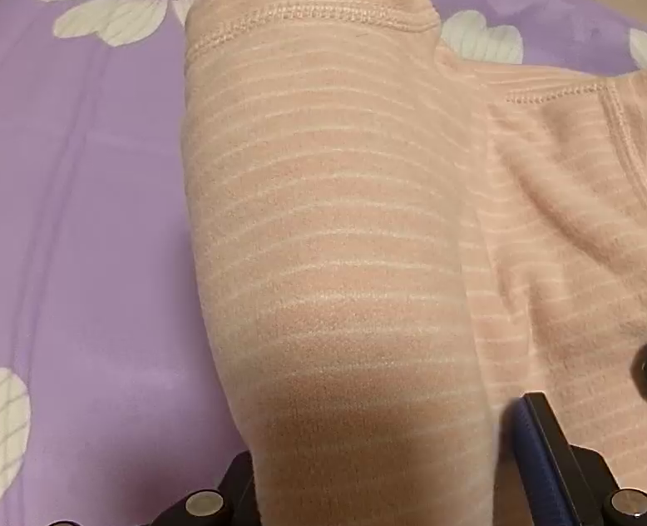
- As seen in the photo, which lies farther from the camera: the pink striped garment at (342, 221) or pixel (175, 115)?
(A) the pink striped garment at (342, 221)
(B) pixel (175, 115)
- B
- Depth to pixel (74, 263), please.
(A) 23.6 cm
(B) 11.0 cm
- A
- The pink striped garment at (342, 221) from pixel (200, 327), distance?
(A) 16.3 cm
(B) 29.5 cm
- A
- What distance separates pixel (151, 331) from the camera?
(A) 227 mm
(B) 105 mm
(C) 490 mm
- A
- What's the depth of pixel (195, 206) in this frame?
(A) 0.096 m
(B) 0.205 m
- A
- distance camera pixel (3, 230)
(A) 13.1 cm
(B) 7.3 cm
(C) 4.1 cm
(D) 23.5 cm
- D
